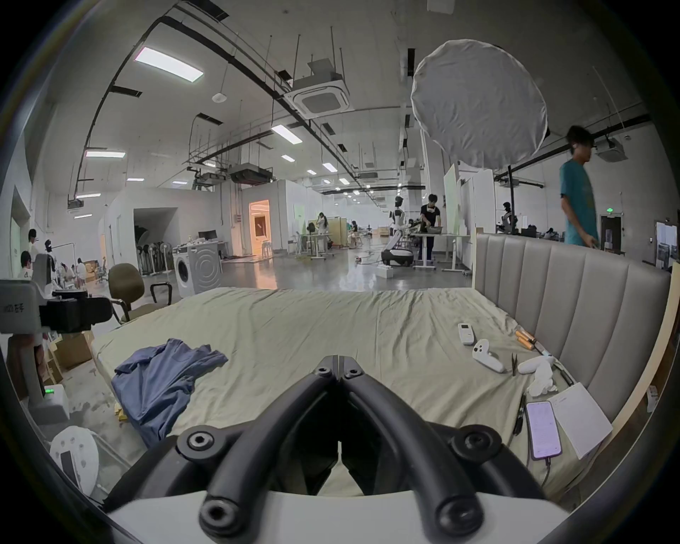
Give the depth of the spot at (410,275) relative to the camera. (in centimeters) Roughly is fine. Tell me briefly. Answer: From the viewpoint of this photo, the spot at (410,275) is 353 centimeters away.
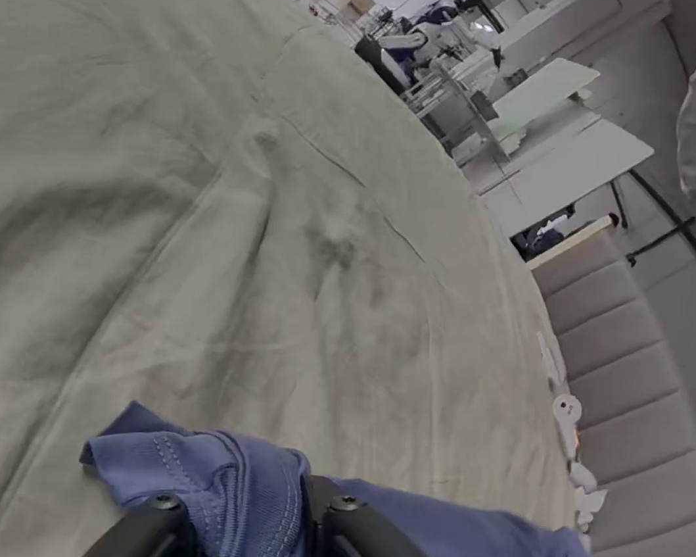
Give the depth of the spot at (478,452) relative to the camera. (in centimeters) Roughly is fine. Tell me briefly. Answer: From the viewpoint of this photo, the spot at (478,452) is 28 centimeters away.
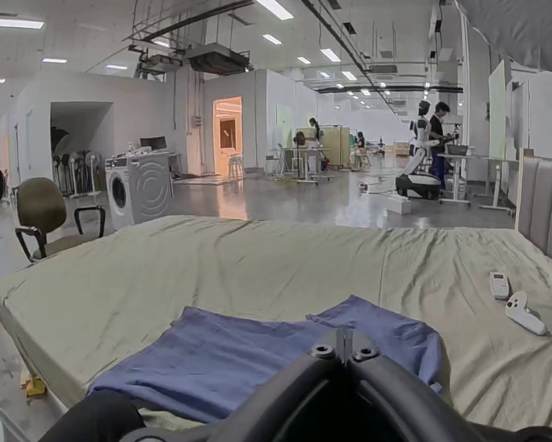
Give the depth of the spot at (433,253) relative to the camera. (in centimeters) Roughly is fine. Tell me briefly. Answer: From the viewpoint of this photo, the spot at (433,253) is 87 centimeters away.
